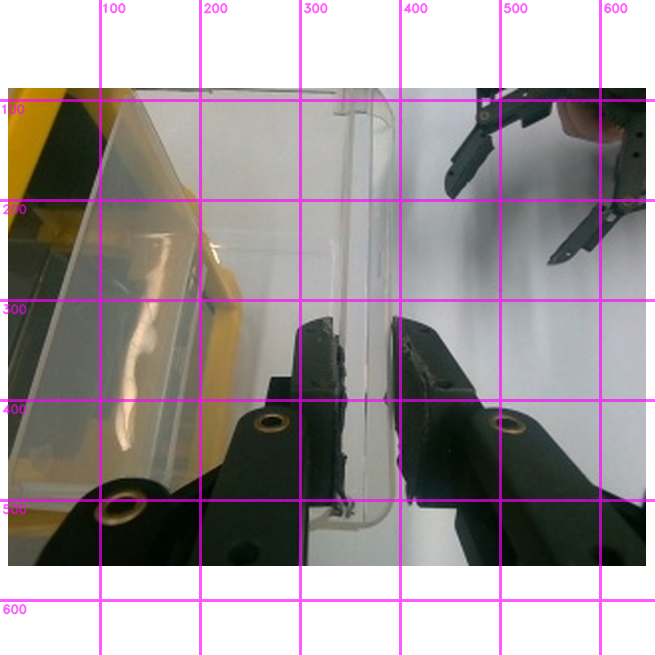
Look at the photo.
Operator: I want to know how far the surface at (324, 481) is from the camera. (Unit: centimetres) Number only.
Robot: 8.0
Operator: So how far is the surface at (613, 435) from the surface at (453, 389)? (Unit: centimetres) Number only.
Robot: 26.6
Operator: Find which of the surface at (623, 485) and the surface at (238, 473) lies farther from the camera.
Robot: surface at (623, 485)
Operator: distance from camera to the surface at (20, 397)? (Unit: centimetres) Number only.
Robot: 18.3
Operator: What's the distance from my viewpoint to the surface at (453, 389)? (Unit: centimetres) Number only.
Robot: 7.8
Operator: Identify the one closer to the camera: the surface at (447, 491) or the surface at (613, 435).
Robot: surface at (447, 491)
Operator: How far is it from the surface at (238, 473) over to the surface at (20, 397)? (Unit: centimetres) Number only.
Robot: 17.0
